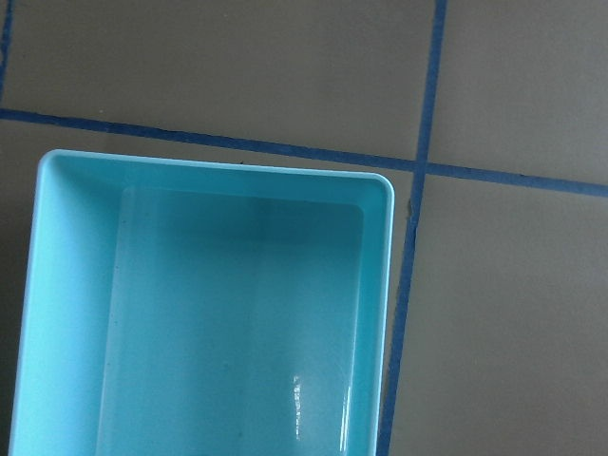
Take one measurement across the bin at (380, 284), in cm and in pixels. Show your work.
Real span ≈ 24.9 cm
Opposite edges: (25, 302), (385, 329)
Span in pixels = √((385 - 25)² + (329 - 302)²) = 361 px
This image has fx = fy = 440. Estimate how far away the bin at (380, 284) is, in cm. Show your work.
Depth = focal length · real span / span in pixels = 440 · 24.9 / 361 = 30.3 cm
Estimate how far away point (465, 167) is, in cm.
39.1
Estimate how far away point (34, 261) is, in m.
0.308
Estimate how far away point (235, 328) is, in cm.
39.4
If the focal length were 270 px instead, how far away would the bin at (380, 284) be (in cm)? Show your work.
Depth = focal length · real span / span in pixels = 270 · 24.9 / 361 = 18.6 cm
